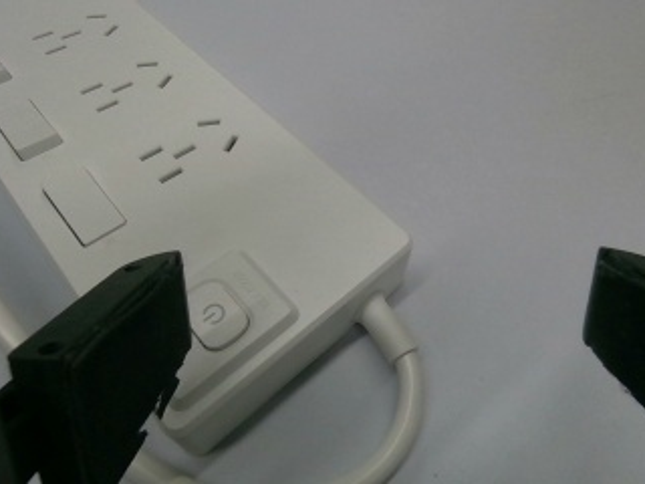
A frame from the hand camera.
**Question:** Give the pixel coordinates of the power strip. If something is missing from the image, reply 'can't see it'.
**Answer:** (164,172)

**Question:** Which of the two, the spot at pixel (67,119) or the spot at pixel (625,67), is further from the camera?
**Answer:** spot at pixel (625,67)

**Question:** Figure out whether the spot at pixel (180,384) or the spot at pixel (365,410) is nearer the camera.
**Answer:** spot at pixel (180,384)

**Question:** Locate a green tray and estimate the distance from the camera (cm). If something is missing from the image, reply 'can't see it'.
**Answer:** can't see it

